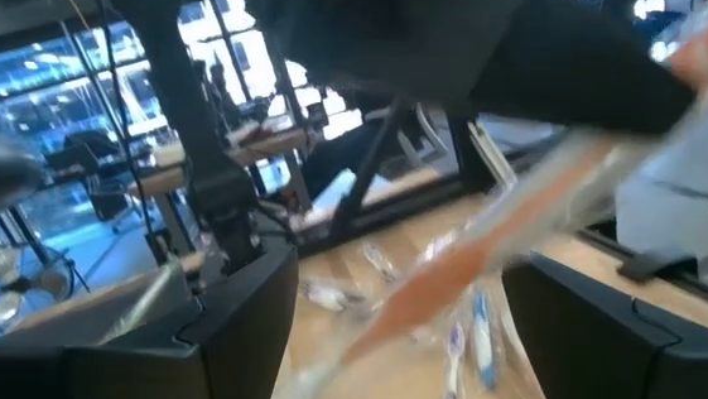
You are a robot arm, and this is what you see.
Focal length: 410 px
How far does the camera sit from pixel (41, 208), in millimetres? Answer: 3673mm
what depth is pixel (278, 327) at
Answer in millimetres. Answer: 87mm
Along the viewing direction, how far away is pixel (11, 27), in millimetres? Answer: 3602mm
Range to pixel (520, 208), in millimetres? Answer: 89mm
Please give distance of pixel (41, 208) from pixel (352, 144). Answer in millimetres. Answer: 3123mm
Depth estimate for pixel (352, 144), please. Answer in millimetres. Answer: 2225mm
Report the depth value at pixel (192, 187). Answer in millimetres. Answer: 508mm
